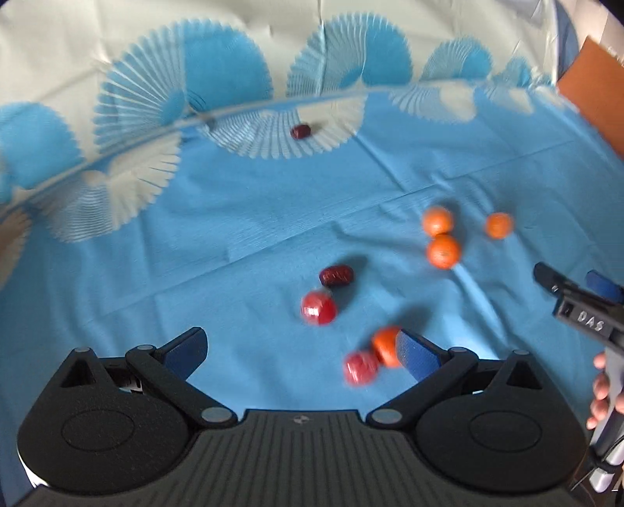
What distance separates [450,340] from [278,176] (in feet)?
0.88

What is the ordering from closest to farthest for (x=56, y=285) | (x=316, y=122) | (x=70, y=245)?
(x=56, y=285), (x=70, y=245), (x=316, y=122)

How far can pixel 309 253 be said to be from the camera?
0.29 metres

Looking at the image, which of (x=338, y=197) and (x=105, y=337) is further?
(x=338, y=197)

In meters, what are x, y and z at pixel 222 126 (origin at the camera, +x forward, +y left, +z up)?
(0.378, 0.118, 0.194)

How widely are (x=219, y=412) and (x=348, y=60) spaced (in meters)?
0.51

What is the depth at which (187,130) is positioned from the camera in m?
0.37

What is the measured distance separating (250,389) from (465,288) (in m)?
0.24

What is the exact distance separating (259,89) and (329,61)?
0.410 ft

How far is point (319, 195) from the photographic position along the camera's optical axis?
0.33 metres

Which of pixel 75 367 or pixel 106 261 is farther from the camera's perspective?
pixel 106 261

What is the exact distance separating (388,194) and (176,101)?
0.31m

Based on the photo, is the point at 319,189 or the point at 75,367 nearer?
the point at 75,367

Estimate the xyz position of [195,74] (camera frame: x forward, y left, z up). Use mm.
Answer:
(317, 148, 254)

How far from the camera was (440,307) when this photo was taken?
26.5 centimetres

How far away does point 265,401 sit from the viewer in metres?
0.22

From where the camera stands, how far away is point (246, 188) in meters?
0.33

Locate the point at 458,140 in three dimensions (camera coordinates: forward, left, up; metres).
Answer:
(0.399, -0.255, 0.198)

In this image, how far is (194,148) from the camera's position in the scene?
364mm

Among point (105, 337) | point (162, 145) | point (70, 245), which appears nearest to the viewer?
point (105, 337)

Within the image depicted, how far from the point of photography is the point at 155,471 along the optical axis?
0.126 feet

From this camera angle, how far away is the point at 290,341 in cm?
25.1

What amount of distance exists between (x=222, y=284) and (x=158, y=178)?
0.616ft
